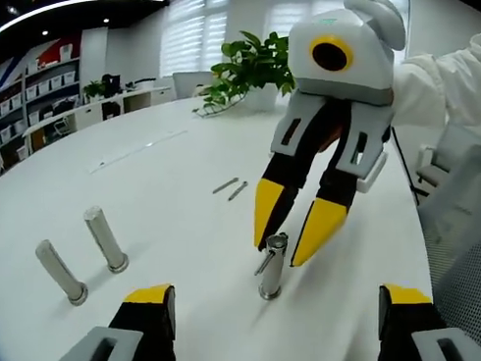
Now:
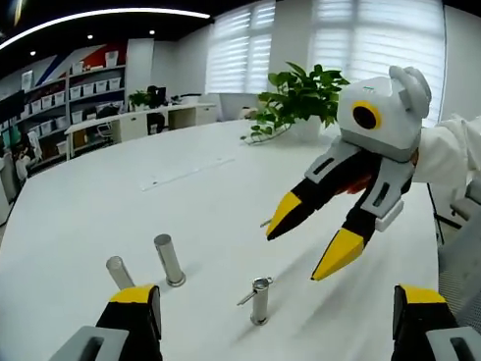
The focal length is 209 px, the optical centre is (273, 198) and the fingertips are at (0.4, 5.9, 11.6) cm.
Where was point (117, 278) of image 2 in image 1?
[47, 263]
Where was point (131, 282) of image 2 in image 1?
[65, 268]
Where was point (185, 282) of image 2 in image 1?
[127, 265]
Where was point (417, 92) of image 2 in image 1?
[389, 19]
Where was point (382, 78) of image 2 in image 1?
[343, 11]
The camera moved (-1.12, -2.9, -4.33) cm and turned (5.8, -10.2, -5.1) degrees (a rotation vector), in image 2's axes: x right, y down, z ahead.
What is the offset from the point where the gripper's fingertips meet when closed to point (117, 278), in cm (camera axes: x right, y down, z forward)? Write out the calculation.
In image 1: (47, 263)
Lens distortion: too large to triangulate
Depth by eye ≈ 14.9 cm
Right of the camera ≈ -15.2 cm
Down from the camera ≈ 7.7 cm
From the fingertips = (right, down, depth) - fingertips = (-15.2, 7.7, 14.9) - (0.4, 5.9, 11.6) = (-15.6, 1.8, 3.3) cm
Between the fingers? no
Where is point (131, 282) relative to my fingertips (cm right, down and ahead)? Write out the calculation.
In image 1: (65, 268)
Lens distortion: too large to triangulate
Depth by eye ≈ 16.9 cm
Right of the camera ≈ -14.9 cm
Down from the camera ≈ 8.9 cm
From the fingertips = (right, down, depth) - fingertips = (-14.9, 8.9, 16.9) - (0.4, 5.9, 11.6) = (-15.3, 3.0, 5.3) cm
Between the fingers? no
